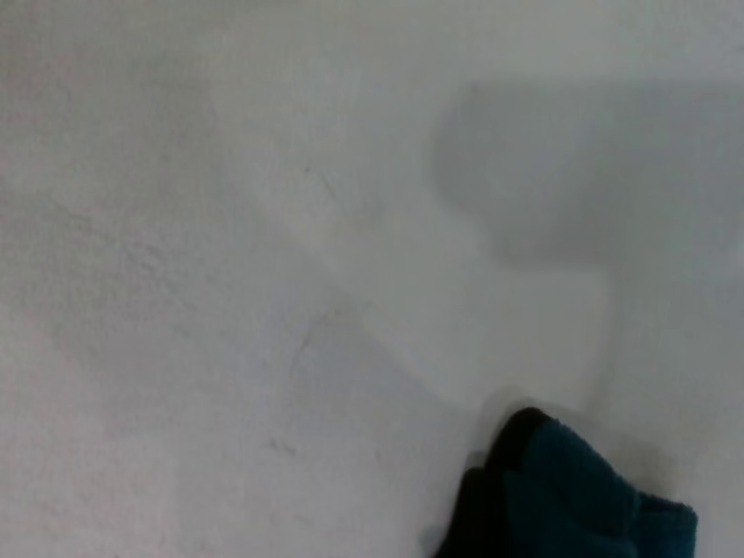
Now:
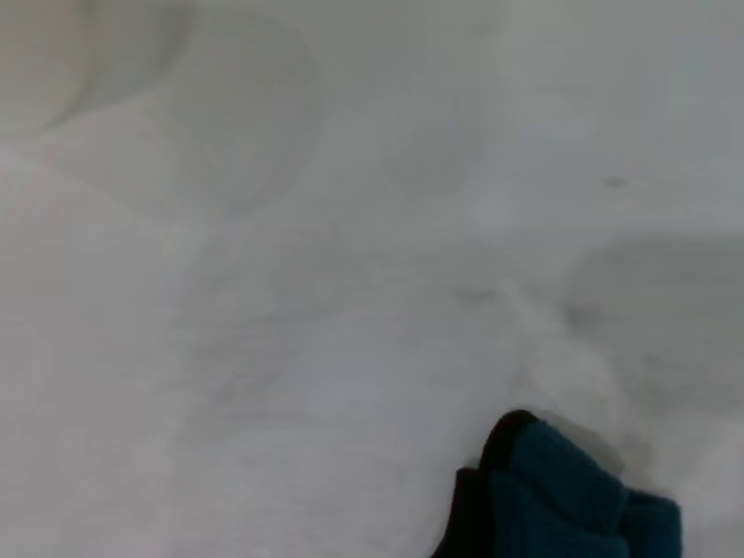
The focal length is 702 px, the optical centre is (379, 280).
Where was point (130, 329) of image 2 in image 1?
out of view
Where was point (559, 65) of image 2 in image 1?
out of view
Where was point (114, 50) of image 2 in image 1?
out of view
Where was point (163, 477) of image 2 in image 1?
out of view
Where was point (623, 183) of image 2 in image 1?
out of view
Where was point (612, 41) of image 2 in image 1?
out of view
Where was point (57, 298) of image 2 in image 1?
out of view
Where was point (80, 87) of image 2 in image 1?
out of view
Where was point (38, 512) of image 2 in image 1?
out of view
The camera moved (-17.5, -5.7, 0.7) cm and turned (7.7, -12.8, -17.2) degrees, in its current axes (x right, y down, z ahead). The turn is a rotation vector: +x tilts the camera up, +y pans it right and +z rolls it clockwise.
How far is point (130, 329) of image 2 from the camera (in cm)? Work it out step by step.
In image 1: out of view, so can't triangulate
Depth: about 23.3 cm
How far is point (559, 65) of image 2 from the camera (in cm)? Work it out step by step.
In image 1: out of view, so can't triangulate
Depth: about 22.4 cm
